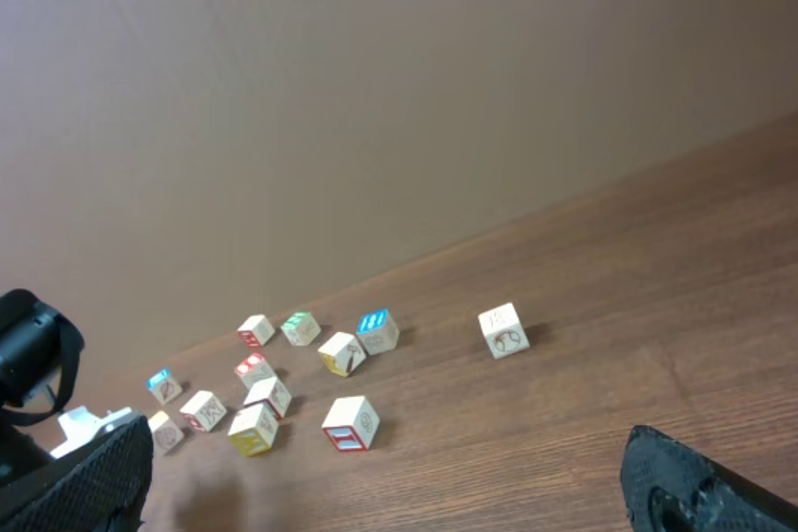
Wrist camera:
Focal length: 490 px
[request] Which side of the yellow-faced cube at [253, 429] needs a block so the blue-faced cube at [377, 331] can't slide sideways into it, left or right, from the camera's view?
[reply] right
[request] Would the yellow-faced cube at [253, 429] survive a crop that discards the right half of the image?
[reply] yes
[request] Does a band rising from the image's bottom edge touch the cream cube at [350, 427] before it touches the blue-faced cube at [377, 331]?
[reply] yes
